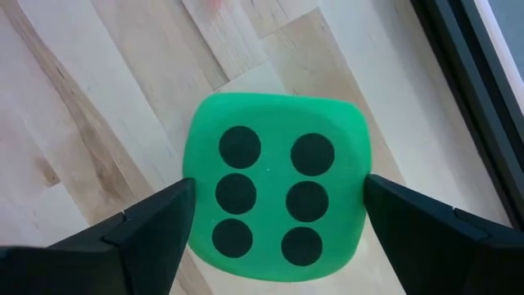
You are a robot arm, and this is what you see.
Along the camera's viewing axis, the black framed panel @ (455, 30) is 0.154 m out.
